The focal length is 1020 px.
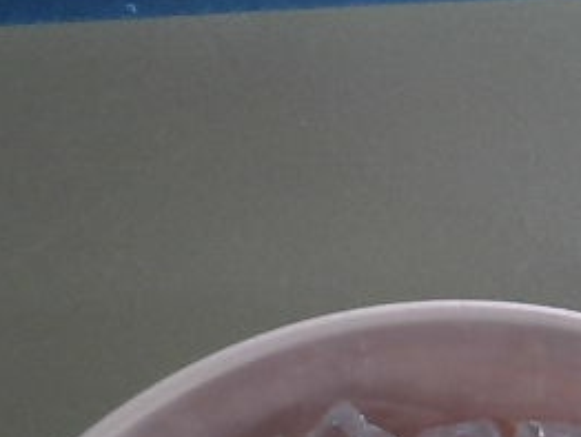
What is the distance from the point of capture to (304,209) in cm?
27.8

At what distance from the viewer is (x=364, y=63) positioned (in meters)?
0.285

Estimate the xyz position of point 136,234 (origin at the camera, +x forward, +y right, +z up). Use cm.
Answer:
(27.6, -4.1, -0.4)

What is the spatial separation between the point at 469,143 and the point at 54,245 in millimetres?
116

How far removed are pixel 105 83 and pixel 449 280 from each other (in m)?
0.108

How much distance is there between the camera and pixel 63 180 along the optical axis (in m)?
0.278

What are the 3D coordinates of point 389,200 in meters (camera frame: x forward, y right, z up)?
(0.279, 0.027, 0.005)

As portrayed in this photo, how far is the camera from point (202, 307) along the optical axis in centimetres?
27.3

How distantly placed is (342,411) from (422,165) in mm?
83

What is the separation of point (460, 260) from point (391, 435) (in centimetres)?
6.5

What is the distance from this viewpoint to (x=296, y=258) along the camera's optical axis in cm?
27.6

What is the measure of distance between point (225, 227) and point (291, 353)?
0.334 ft

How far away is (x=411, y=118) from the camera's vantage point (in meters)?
0.283

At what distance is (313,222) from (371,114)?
34 mm

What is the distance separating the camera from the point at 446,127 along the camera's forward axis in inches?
11.12

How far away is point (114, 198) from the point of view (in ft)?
0.910

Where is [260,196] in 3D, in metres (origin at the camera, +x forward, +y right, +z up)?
(0.278, -0.008, 0.006)

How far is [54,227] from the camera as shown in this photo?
0.905ft
